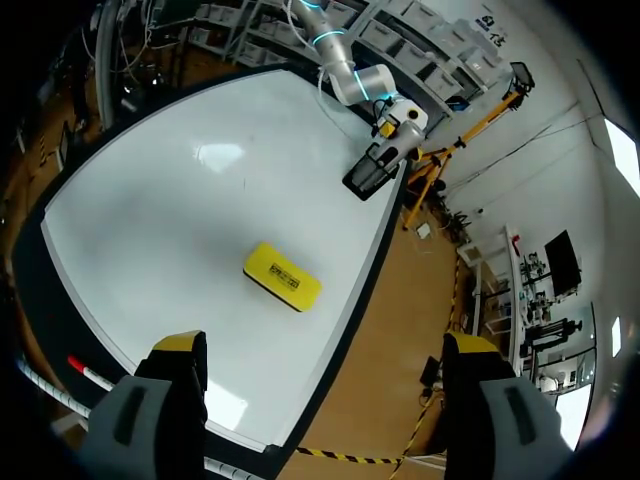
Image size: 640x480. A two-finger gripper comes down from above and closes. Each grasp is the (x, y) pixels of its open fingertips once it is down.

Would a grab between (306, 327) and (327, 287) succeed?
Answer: No

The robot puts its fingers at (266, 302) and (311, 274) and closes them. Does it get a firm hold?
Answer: Yes

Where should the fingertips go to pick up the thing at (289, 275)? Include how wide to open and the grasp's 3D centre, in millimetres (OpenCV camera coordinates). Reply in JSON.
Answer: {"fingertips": [[267, 305], [301, 265]], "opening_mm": 84, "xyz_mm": [-58, 58, 300]}

